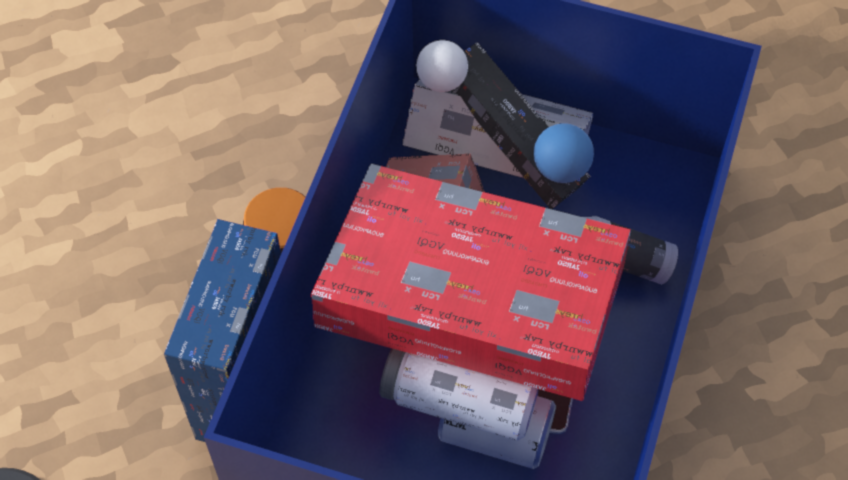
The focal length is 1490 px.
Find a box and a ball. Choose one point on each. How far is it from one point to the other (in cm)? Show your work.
Box: pixel (472, 280), depth ≈ 147.9 cm
Ball: pixel (563, 153), depth ≈ 161.2 cm
Gap in the image plane ≈ 16.8 cm
Depth gap = 161.2 − 147.9 = 13.3 cm
Straight-line distance = √(gap in the image plane² + depth gap²) = √(16.8² + 13.3²) = 21.4 cm
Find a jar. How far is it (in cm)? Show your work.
Location: (458, 394)
Opposite edges: (382, 374), (530, 415)
Apparent size = √((530 − 382)² + (415 − 374)²) = 154 px
Actual size ≈ 15.4 cm
Depth = focal length × actual size / apparent size = 1490 × 15.4 / 154 = 149.0 cm
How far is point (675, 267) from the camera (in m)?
1.715
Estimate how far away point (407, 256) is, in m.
1.497
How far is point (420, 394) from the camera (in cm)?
149.8
